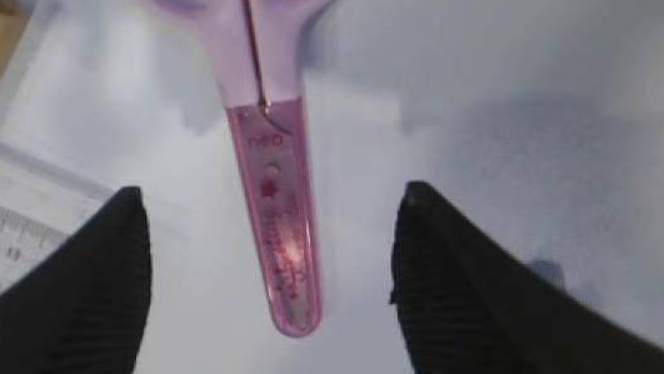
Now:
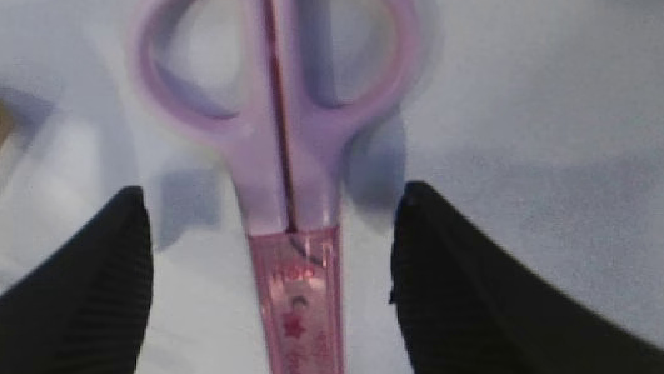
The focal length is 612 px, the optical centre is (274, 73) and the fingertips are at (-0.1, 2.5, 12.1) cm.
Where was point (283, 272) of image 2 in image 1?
[257, 139]
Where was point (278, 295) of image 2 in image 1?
[253, 160]
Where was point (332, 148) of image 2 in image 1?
[291, 30]
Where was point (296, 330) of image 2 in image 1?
[271, 191]
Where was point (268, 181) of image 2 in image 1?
[240, 60]
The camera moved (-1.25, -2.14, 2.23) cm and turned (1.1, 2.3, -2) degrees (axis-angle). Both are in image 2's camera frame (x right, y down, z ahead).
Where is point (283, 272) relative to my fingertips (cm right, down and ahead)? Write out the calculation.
Same point in image 1: (257, 139)
Lens distortion: small
Without the rotation = (257, 139) rotated by (-1.1, -2.3, 2) degrees = (230, 150)
Parallax in y = 150 - 272 = -122 px
Pixels from centre = 150 - 73 = 77 px
Depth = (focal length * move down - pixels from centre * move ahead) / parallax = (612 * (-2.14) - 77 * 2.23) / (-122) = (-1309.68 - 171.71) / (-122) = -1481.39 / (-122) = 12.1 cm
Right of the camera = (x - centre x) * depth / focal length = (283 - 274) * 12.1 / 612 = 0.2 cm
Down from the camera = (y - centre y) * depth / focal length = (272 - 73) * 12.1 / 612 = 3.9 cm
Offset = (right, down, depth) - fingertips = (0.2, 3.9, 12.1) - (-0.1, 2.5, 12.1) = (0.3, 1.4, 0.0) cm
Between the fingers? maybe
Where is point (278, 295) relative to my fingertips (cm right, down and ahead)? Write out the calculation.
Same point in image 1: (253, 160)
Lens distortion: small
Without the rotation = (253, 160) rotated by (-1.1, -2.3, 2) degrees = (225, 171)
Parallax in y = 171 - 295 = -124 px
Pixels from centre = 171 - 73 = 98 px
Depth = (focal length * move down - pixels from centre * move ahead) / parallax = (612 * (-2.14) - 98 * 2.23) / (-124) = (-1309.68 - 218.54) / (-124) = -1528.22 / (-124) = 12.3 cm
Right of the camera = (x - centre x) * depth / focal length = (278 - 274) * 12.3 / 612 = 0.1 cm
Down from the camera = (y - centre y) * depth / focal length = (295 - 73) * 12.3 / 612 = 4.5 cm
Offset = (right, down, depth) - fingertips = (0.1, 4.5, 12.3) - (-0.1, 2.5, 12.1) = (0.2, 2.0, 0.2) cm
Between the fingers? no
